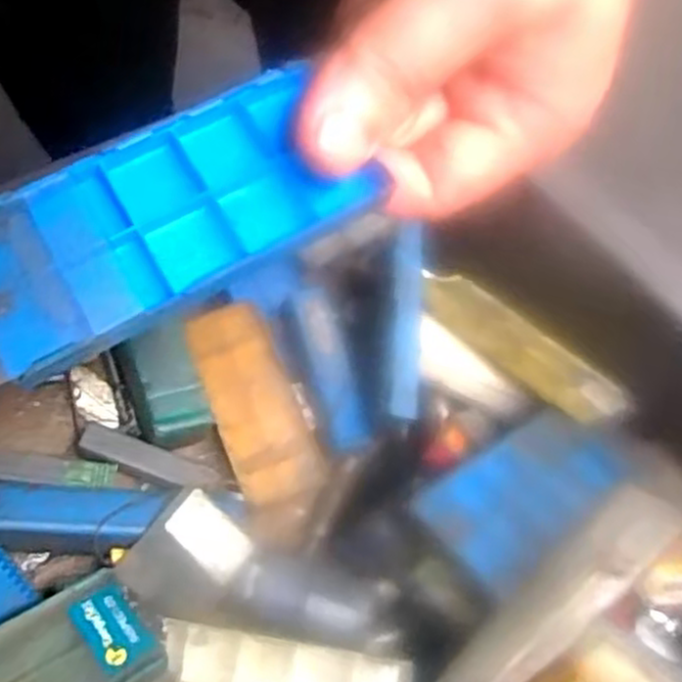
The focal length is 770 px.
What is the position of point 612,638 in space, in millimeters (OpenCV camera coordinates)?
(91, 101, 297)

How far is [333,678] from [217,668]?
0.132 ft

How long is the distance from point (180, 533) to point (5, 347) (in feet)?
0.478

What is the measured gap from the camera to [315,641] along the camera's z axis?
0.919 feet

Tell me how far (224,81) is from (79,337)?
1.847ft

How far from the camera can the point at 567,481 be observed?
1.048 feet

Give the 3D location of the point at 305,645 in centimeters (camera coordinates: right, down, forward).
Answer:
(-1.4, 10.3, 27.8)

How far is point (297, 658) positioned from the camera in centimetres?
27.6

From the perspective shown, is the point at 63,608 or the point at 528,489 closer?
the point at 63,608

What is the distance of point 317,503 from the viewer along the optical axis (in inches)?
13.63

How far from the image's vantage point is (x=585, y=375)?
0.359m

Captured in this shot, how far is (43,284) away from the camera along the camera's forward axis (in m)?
0.171

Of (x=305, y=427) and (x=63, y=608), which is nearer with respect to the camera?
(x=63, y=608)

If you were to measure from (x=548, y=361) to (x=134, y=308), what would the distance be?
230 mm

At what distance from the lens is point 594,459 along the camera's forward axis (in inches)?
13.12

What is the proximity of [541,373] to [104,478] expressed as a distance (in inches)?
7.62

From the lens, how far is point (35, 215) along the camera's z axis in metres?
0.178

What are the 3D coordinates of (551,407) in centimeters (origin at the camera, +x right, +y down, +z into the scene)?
(8.6, 2.6, 34.6)

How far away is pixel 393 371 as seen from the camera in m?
0.340

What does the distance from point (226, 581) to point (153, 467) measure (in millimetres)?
65
